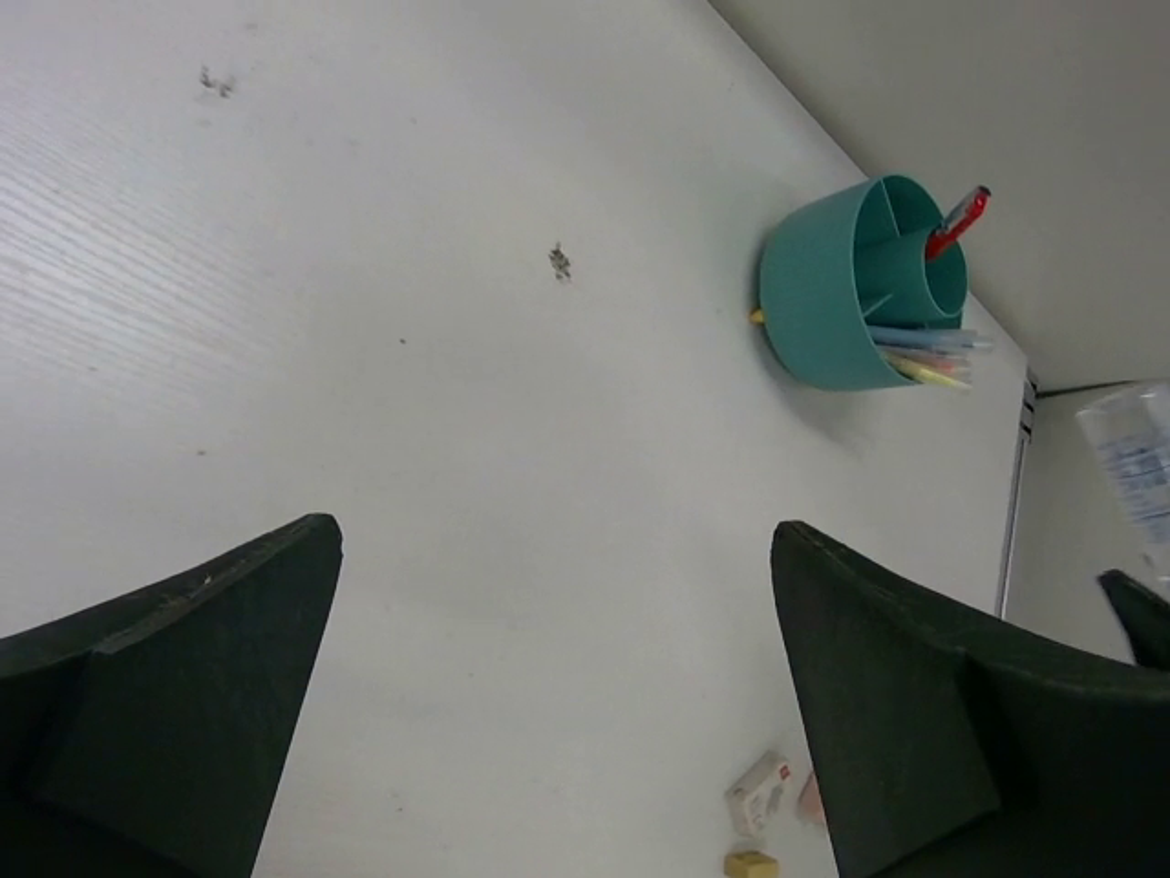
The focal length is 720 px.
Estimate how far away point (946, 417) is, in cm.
70.4
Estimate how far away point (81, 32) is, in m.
0.29
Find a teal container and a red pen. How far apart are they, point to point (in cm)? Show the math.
Teal container: pixel (843, 266), depth ≈ 45.9 cm
Red pen: pixel (973, 205), depth ≈ 42.8 cm
Offset across the image ≈ 7.4 cm
Depth offset = 45.9 - 42.8 = 3.1 cm
Distance = sqrt(offset across the image^2 + depth offset^2) = sqrt(7.4^2 + 3.1^2) = 8.0 cm
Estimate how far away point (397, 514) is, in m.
0.36
